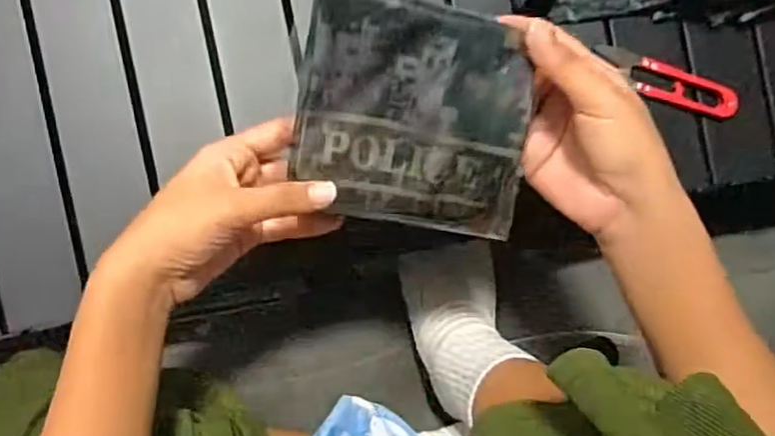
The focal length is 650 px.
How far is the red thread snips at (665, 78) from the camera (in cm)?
48.7
